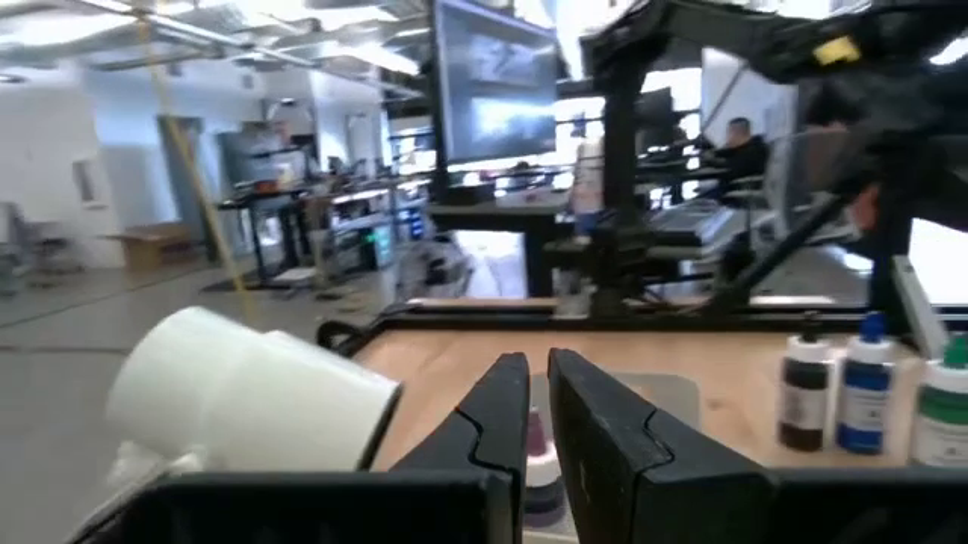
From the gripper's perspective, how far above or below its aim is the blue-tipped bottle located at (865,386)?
down 16.2 cm

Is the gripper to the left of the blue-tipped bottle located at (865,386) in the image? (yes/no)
yes

